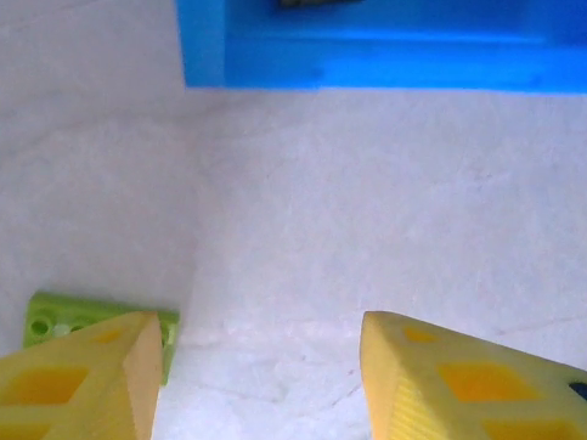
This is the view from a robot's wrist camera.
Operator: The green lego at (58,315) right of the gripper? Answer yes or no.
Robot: no
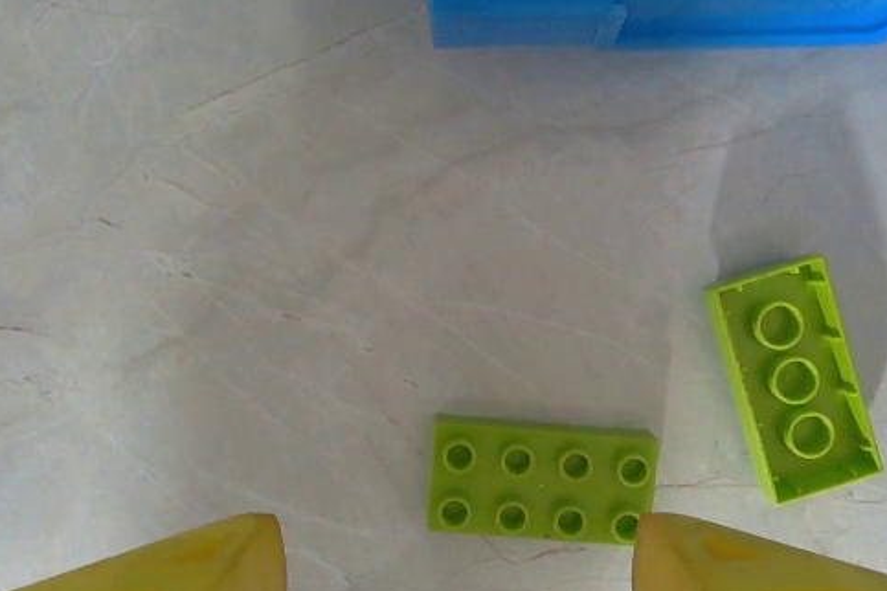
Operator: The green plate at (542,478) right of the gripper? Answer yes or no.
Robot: yes
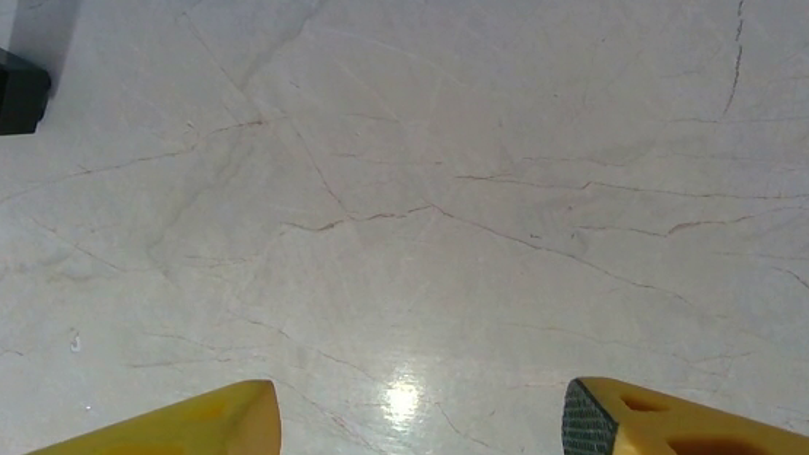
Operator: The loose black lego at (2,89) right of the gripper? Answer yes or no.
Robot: no
